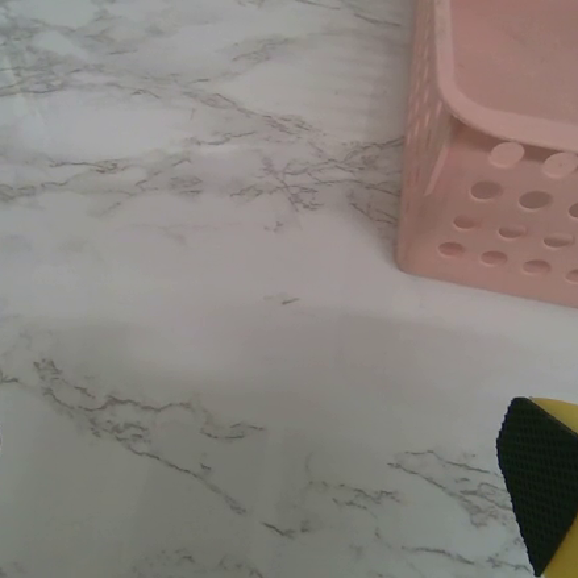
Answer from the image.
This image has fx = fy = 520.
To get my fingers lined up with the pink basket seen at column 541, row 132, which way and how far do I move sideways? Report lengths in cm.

Approximately 7.4 centimeters to the right.

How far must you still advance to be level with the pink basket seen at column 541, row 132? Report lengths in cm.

That'd be 6.3 centimeters.

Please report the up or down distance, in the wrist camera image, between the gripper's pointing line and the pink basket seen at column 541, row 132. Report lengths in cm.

Estimate: 3.8 centimeters up.

